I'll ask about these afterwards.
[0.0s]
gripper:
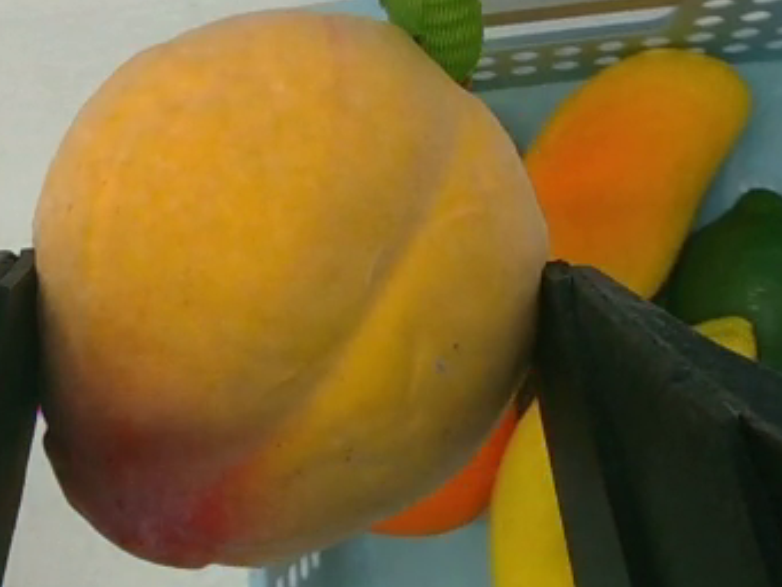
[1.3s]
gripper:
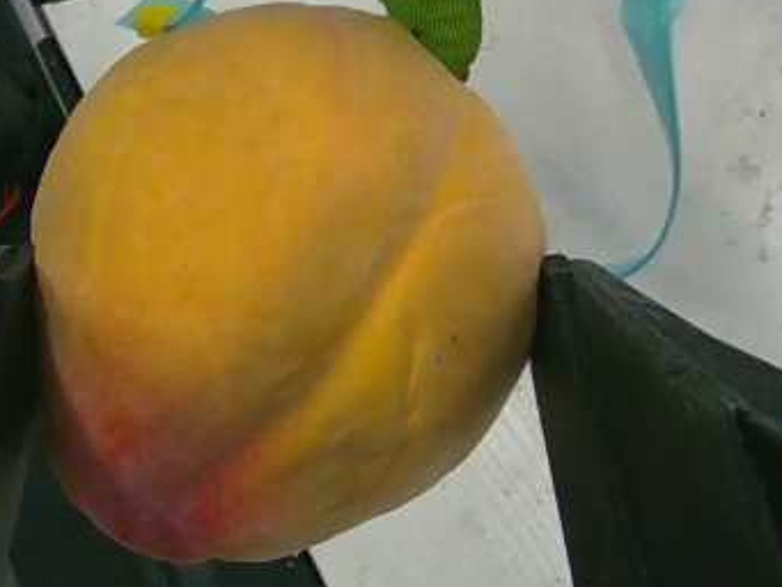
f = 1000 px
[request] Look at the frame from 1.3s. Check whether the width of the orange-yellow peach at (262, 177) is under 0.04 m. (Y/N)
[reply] N
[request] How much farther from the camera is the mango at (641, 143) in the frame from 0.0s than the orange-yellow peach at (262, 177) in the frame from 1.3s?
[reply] 0.199 m
